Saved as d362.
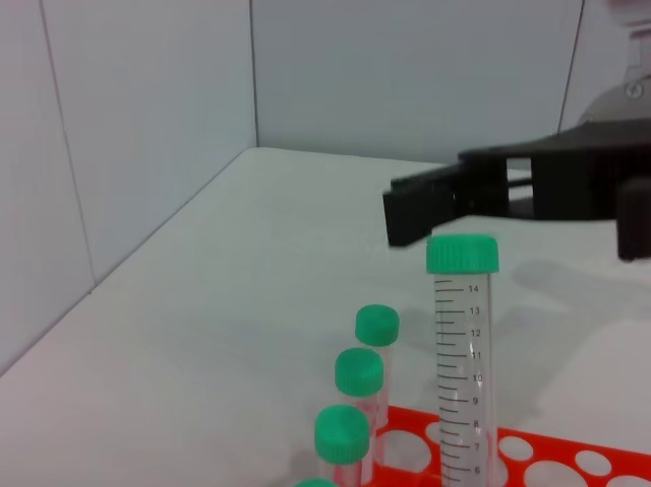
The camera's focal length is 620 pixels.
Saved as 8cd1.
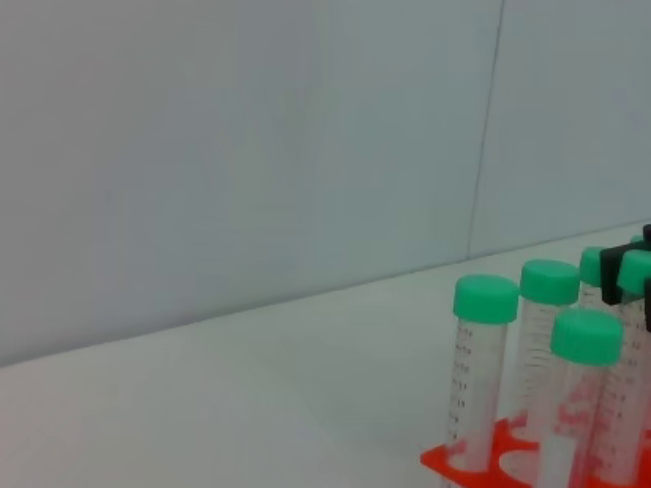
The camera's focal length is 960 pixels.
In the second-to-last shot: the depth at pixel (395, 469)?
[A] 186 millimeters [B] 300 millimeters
[B] 300 millimeters

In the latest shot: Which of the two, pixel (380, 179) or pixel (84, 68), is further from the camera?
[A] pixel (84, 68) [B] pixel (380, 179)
[B] pixel (380, 179)

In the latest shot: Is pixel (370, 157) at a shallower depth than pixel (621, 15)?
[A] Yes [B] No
[A] Yes

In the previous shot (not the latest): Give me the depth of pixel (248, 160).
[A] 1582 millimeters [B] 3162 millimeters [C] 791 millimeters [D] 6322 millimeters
[C] 791 millimeters

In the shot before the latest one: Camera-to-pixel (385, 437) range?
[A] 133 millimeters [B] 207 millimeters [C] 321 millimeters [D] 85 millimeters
[C] 321 millimeters

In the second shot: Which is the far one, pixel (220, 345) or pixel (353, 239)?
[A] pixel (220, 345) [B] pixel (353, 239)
[B] pixel (353, 239)

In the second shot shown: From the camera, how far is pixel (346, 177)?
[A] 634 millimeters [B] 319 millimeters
[A] 634 millimeters

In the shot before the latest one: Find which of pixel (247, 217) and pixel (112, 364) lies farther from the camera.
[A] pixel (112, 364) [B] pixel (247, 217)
[B] pixel (247, 217)

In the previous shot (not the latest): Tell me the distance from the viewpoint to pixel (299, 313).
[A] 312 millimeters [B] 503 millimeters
[B] 503 millimeters

